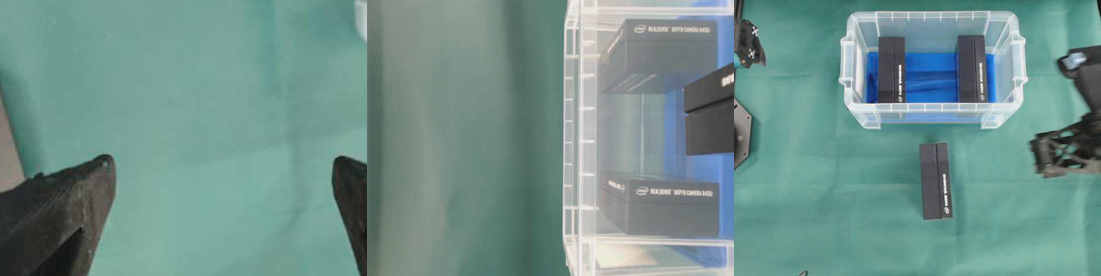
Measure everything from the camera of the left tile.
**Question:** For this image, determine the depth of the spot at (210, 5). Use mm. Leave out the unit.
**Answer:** 403

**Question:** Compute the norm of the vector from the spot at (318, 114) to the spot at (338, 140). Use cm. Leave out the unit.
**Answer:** 2.8

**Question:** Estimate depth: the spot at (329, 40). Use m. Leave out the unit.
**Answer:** 0.425

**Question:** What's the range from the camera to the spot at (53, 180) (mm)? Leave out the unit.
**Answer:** 138

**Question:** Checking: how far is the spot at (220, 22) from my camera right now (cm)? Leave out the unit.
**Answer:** 40.8

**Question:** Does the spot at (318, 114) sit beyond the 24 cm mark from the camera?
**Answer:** Yes.

